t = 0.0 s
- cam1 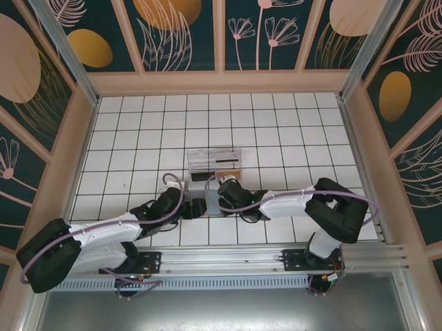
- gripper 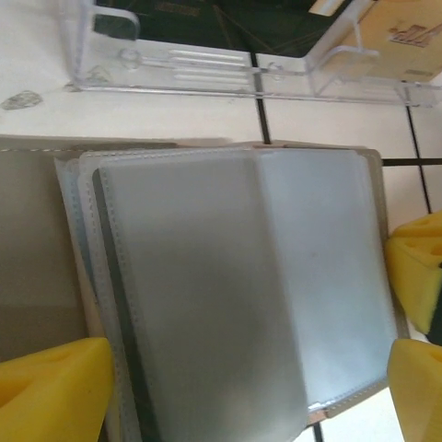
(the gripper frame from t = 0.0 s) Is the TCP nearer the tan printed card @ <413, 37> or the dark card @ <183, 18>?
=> The dark card
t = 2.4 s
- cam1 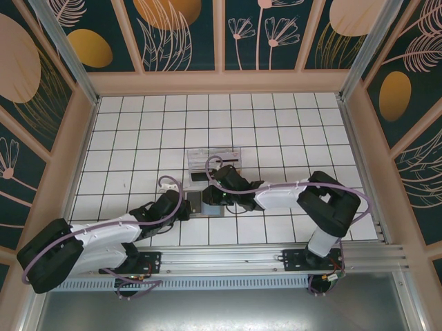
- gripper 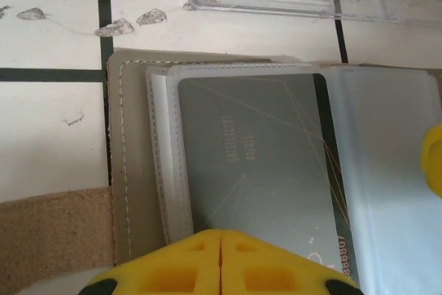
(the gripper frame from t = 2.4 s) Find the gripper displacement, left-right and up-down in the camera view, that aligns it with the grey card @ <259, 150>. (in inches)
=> 0.5 in to the right and 0.8 in up
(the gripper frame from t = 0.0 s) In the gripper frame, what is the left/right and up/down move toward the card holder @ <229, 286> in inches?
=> 0.3 in to the left and 0.1 in up
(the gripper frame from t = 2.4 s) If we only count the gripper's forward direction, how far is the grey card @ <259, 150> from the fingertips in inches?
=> 0.8 in
